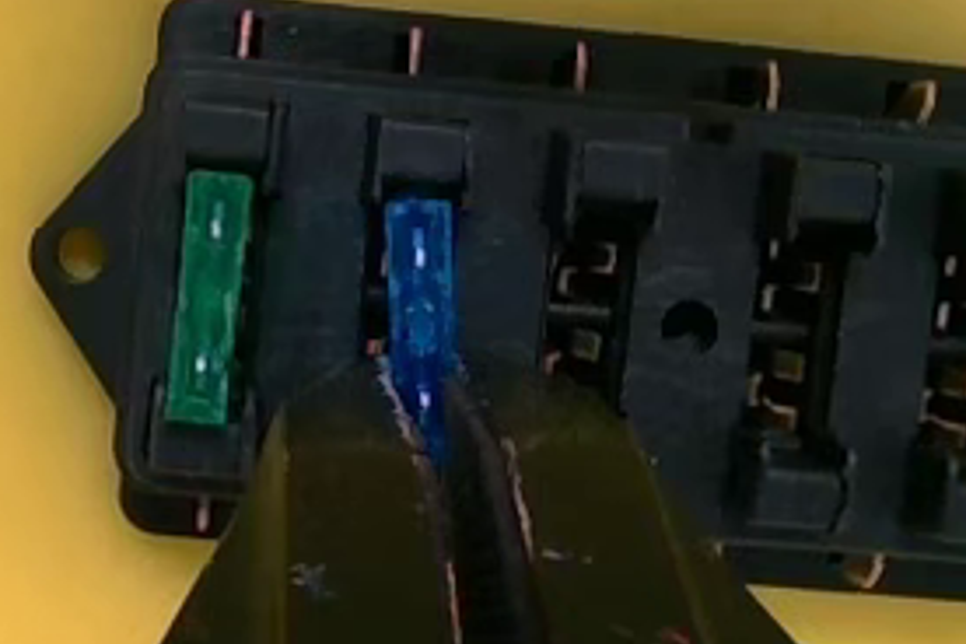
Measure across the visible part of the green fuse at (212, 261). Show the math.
Actual span ≈ 2.0 cm
Edges: (196, 424), (222, 173)
Apparent span = √((222 - 196)² + (424 - 173)²) = 252 px
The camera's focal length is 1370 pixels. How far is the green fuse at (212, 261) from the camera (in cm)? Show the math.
Distance from the camera = focal length · actual span / apparent span = 1370 · 2.0 / 252 = 10.9 cm
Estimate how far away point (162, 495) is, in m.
0.125
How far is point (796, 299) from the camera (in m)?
0.116
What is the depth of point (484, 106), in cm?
11.3
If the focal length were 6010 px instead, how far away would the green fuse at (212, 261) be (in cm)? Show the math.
Distance from the camera = focal length · actual span / apparent span = 6010 · 2.0 / 252 = 47.7 cm
